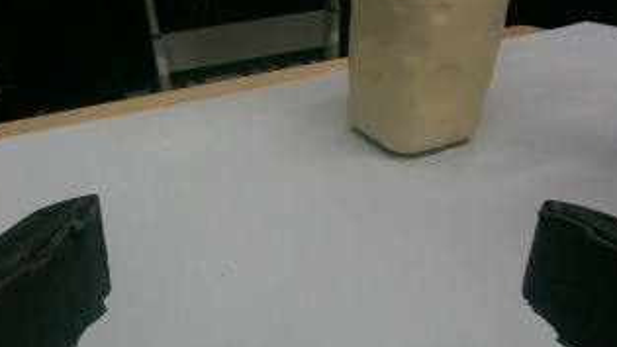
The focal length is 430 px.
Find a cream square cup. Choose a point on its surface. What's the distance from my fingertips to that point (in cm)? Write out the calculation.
Where the fingertips would meet: at (312, 226), depth ≈ 11.4 cm
Cream square cup: at (424, 36), depth ≈ 25.8 cm
Ahead = object depth - fingertip depth = 25.8 - 11.4 = 14.4 cm
Right of the fingertips ≈ 8.0 cm
Down from the fingertips ≈ -10.6 cm
Distance = sqrt(ahead^2 + right^2 + down^2) = sqrt(14.4^2 + 8.0^2 + (-10.6)^2) = 19.6 cm
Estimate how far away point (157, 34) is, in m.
1.587
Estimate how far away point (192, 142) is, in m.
0.350
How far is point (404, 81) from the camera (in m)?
0.276
